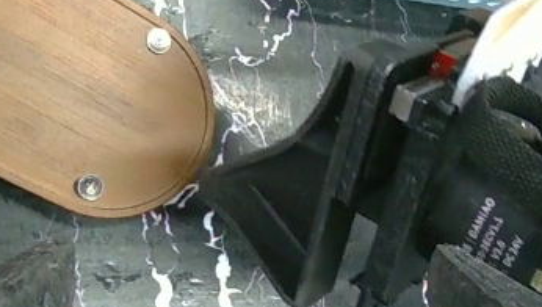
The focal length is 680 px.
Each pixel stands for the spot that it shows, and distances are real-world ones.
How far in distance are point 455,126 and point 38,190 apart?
0.182 m

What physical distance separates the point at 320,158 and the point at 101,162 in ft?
0.391

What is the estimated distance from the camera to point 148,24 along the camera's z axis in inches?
12.62

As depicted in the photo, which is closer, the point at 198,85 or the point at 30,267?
the point at 30,267

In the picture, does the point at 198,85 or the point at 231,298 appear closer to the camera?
the point at 198,85

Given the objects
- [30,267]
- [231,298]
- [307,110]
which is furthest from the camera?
[307,110]

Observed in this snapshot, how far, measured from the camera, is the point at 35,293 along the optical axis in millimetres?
122

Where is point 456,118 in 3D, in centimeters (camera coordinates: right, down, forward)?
(5.5, -1.0, 20.4)

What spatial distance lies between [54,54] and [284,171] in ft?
0.408

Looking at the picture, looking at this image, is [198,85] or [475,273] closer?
[475,273]

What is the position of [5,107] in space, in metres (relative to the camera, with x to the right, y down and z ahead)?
(-0.115, -0.020, 0.291)

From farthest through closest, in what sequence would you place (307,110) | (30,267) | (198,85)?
1. (307,110)
2. (198,85)
3. (30,267)

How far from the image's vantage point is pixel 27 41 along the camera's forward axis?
0.297 m

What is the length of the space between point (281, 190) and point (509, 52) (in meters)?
0.096

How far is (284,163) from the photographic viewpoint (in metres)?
0.249

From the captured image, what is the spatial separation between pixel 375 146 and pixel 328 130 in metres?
0.019

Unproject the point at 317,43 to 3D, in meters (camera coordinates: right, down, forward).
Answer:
(0.026, -0.063, 0.391)

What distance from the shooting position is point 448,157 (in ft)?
0.693

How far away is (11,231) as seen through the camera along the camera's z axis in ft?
1.027

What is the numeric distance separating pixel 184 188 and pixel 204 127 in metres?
0.032

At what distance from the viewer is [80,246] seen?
1.070ft

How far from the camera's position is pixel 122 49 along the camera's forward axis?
315 millimetres

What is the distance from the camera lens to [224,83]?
1.197ft
